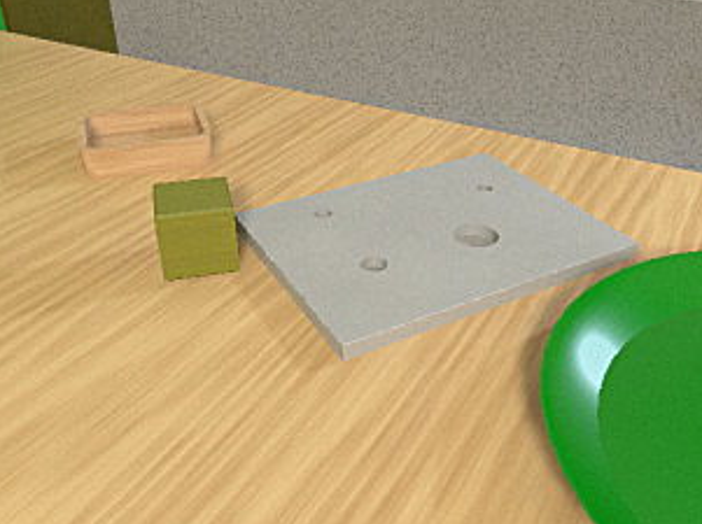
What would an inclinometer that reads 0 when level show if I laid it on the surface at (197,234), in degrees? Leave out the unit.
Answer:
90
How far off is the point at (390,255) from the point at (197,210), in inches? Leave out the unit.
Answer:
3.9
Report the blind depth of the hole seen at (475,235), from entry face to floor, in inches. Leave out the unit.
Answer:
0.3
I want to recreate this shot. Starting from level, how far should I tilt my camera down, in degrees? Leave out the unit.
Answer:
33
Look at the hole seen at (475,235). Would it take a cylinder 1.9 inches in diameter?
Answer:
no
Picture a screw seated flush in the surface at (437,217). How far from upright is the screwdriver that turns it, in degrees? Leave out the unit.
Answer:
0
